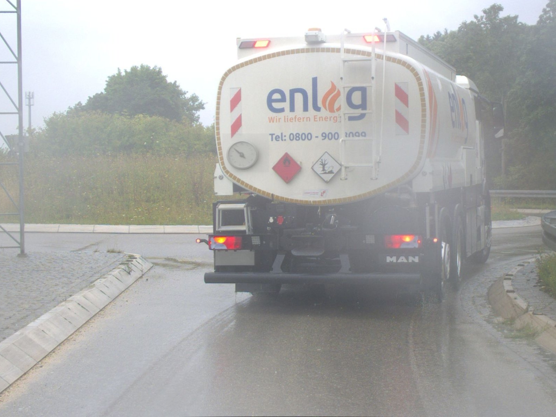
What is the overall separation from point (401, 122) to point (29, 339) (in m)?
4.84

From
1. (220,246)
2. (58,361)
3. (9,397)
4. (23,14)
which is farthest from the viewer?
(23,14)

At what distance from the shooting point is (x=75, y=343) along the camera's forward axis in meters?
10.6

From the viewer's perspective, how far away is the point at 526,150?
40.6 feet

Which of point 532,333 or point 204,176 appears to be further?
point 204,176

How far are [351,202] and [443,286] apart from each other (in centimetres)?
131

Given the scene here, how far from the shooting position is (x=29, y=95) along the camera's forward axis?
17.9m

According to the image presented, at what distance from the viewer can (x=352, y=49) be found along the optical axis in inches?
497

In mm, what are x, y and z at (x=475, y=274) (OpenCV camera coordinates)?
(2061, 677, 12421)

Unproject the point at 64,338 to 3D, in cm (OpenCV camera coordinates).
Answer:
(-188, 114, 1051)

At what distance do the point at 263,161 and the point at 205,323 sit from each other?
6.05 ft

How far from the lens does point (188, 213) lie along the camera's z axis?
510 inches

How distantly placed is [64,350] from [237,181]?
3528mm

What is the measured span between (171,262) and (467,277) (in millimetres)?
3169

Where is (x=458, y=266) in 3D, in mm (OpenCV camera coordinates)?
(1968, 626, 12980)

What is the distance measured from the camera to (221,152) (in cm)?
1317

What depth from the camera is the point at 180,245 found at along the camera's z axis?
507 inches

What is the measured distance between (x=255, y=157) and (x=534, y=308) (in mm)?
3378

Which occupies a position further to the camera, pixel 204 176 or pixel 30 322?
pixel 204 176

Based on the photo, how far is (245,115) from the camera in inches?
513

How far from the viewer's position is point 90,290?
12.9 metres

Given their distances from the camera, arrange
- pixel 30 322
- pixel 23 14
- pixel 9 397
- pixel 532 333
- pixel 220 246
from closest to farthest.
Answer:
pixel 9 397 < pixel 30 322 < pixel 532 333 < pixel 220 246 < pixel 23 14

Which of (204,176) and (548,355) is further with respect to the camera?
(204,176)
